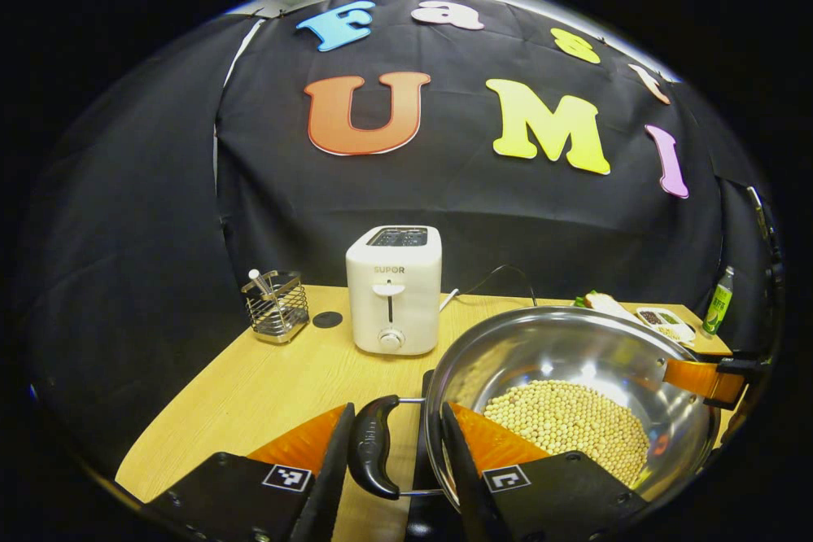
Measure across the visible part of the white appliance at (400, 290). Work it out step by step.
Physical span ~ 12.0 cm
Opposite edges: (349, 290), (439, 290)
Span in the image = 439 - 349 = 90 px
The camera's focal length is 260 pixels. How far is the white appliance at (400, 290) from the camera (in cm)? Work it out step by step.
Depth = focal length * physical span / span in the image = 260 * 12.0 / 90 = 34.7 cm
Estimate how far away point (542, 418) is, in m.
0.18
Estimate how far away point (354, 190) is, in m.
0.58
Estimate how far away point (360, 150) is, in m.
0.54
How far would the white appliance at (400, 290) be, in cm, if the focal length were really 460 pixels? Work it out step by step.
Depth = focal length * physical span / span in the image = 460 * 12.0 / 90 = 61.3 cm
